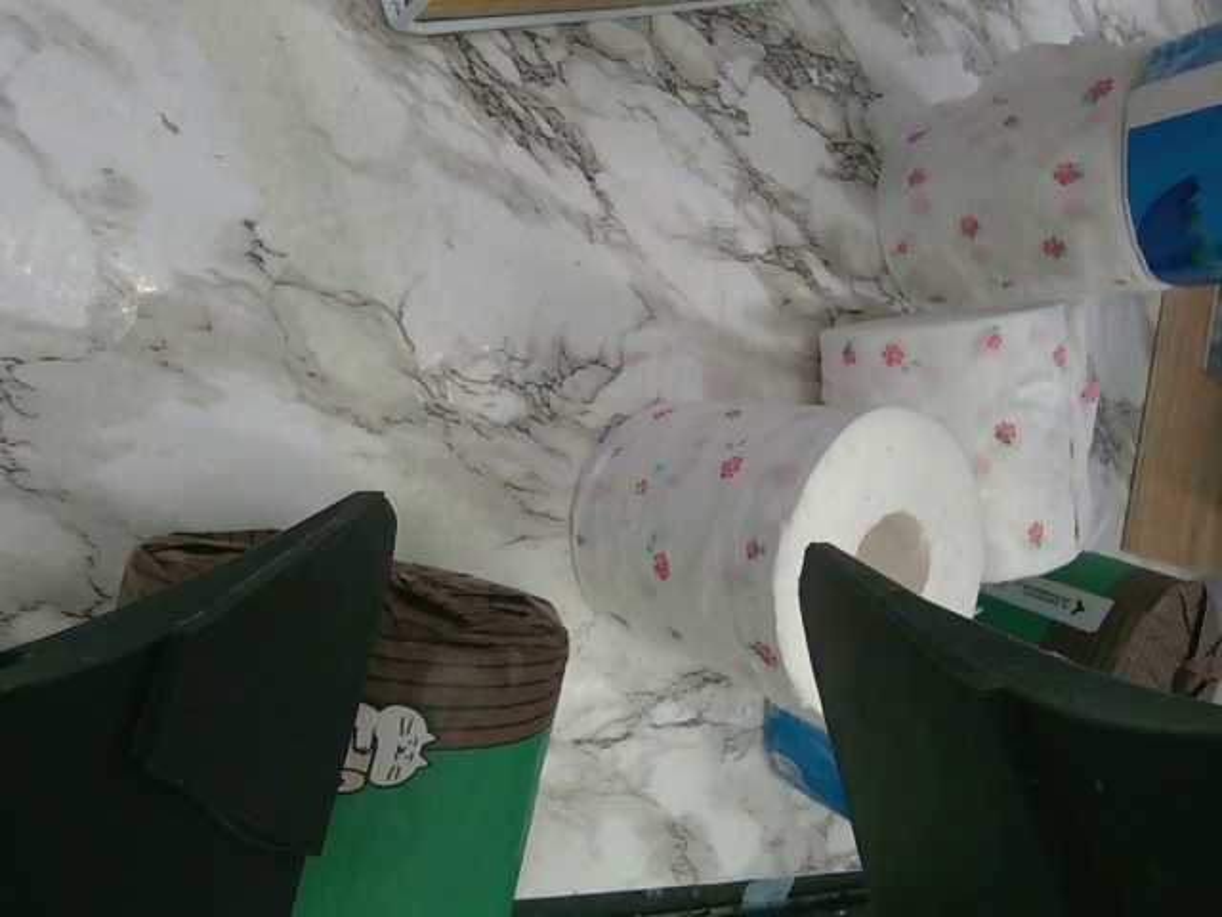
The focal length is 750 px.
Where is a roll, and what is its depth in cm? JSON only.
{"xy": [701, 505], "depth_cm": 24.6}
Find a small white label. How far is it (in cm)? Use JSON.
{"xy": [1072, 606], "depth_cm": 37.9}
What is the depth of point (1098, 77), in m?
0.317
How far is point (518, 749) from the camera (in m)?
0.186
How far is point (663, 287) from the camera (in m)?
0.325
